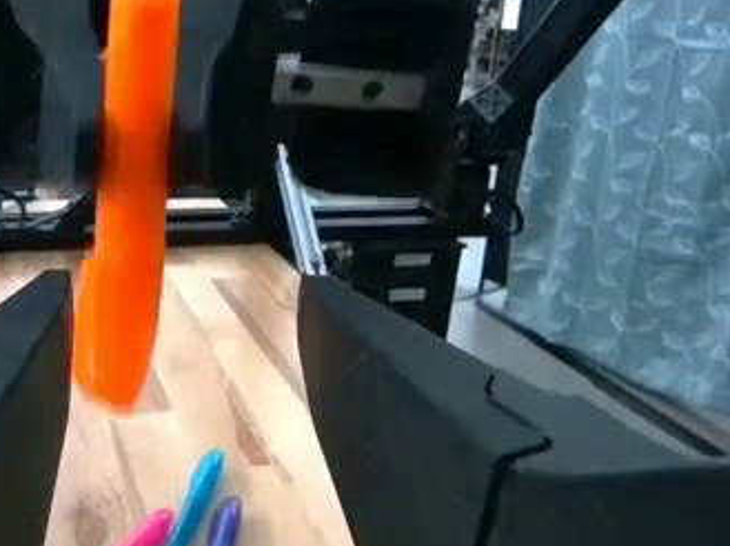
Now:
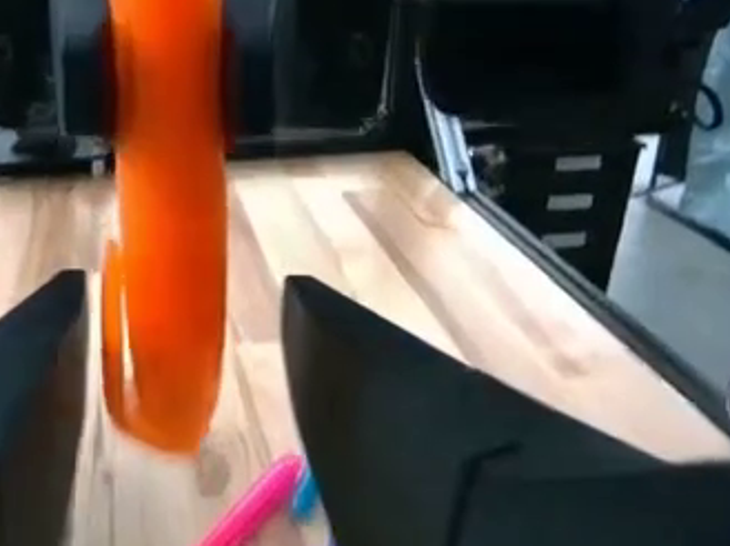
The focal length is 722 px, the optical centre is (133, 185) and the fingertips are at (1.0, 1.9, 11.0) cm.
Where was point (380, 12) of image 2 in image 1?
[262, 110]
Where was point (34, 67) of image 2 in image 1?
[9, 138]
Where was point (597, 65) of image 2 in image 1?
[410, 159]
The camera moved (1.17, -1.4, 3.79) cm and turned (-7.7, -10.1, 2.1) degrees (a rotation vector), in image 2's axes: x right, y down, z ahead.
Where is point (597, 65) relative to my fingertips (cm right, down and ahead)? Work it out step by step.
In image 1: (410, 159)
Lens distortion: too large to triangulate
Depth by eye: about 14.6 cm
Right of the camera = (x - centre x) * depth / focal length = (597 - 133) * 14.6 / 722 = 9.4 cm
Down from the camera = (y - centre y) * depth / focal length = (65 - 185) * 14.6 / 722 = -2.4 cm
Offset = (right, down, depth) - fingertips = (9.4, -2.4, 14.6) - (1.0, 1.9, 11.0) = (8.4, -4.3, 3.6) cm
If I closed now, would that point be between the fingertips? no
